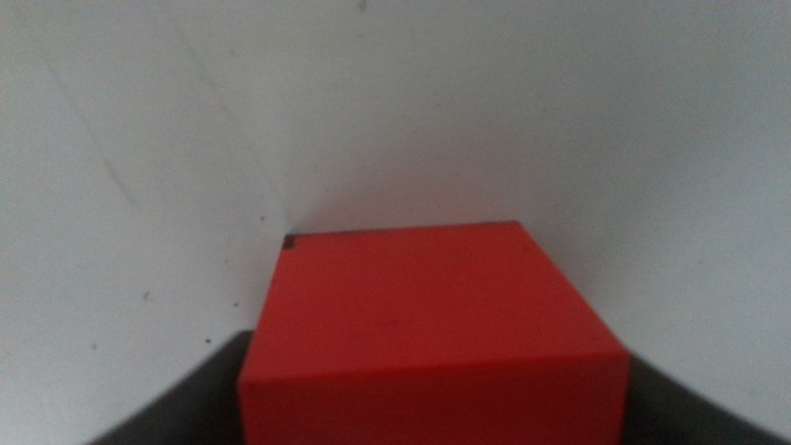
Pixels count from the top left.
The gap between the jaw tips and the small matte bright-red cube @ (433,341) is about 3.5 centimetres.
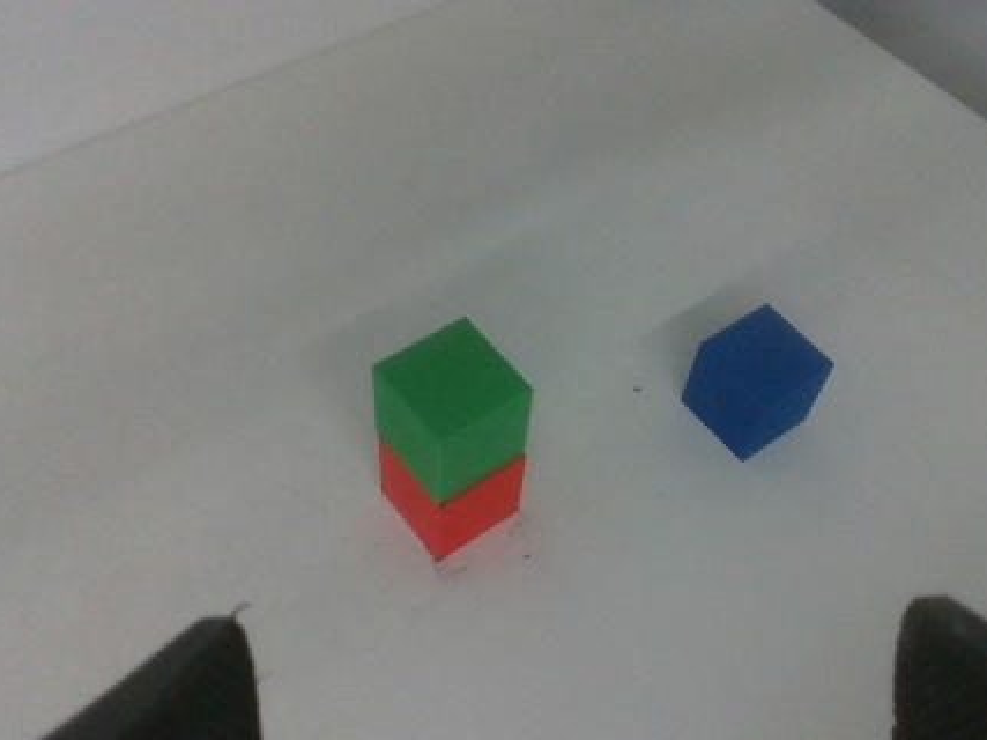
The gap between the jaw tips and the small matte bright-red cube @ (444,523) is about 37.1 centimetres.
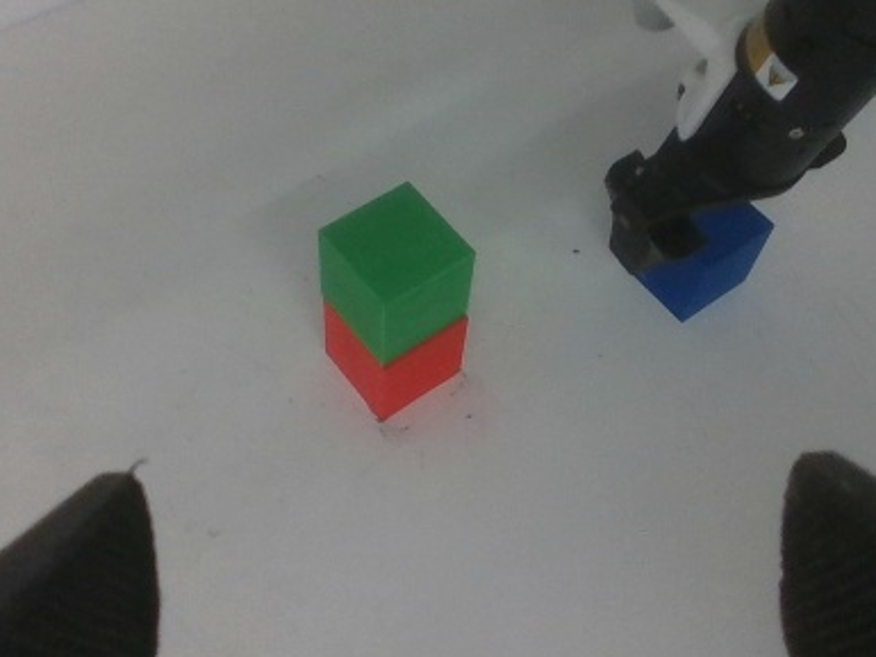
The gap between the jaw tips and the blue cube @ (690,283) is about 43.8 centimetres.
